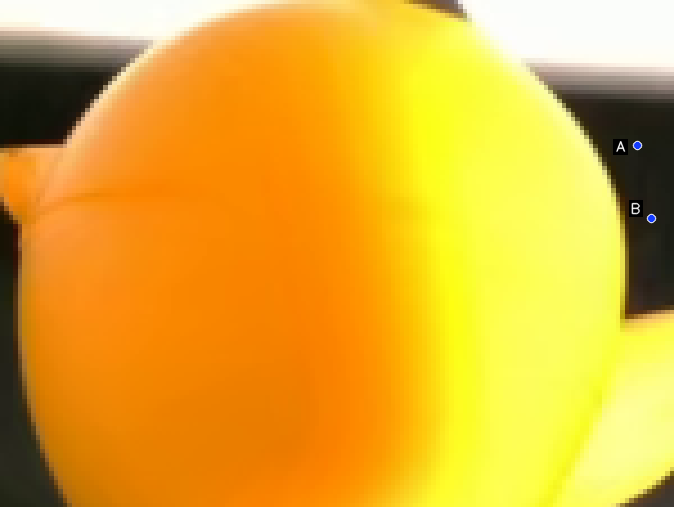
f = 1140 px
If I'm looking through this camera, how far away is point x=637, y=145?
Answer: Roughly 33.4 cm.
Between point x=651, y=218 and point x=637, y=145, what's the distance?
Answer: Around 2.3 cm, point to point.
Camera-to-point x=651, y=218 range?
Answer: I'd estimate 32.5 cm.
